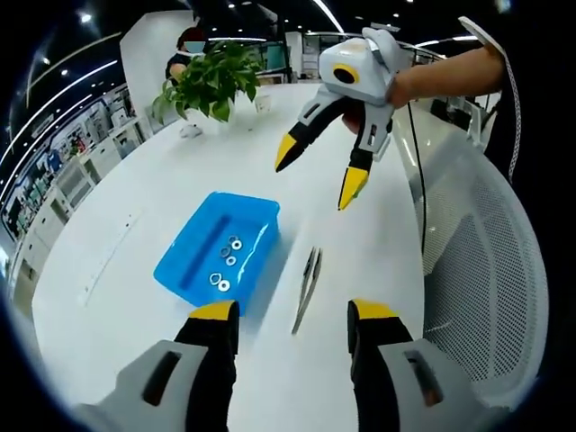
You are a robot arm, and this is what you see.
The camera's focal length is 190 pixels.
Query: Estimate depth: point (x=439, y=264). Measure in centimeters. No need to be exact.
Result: 25 cm.
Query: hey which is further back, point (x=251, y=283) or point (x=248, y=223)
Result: Point (x=248, y=223).
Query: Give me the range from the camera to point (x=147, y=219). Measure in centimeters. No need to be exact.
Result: 33 cm.
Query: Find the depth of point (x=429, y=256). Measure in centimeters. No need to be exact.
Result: 28 cm.
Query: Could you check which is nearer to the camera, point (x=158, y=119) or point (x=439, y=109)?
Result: Point (x=158, y=119).
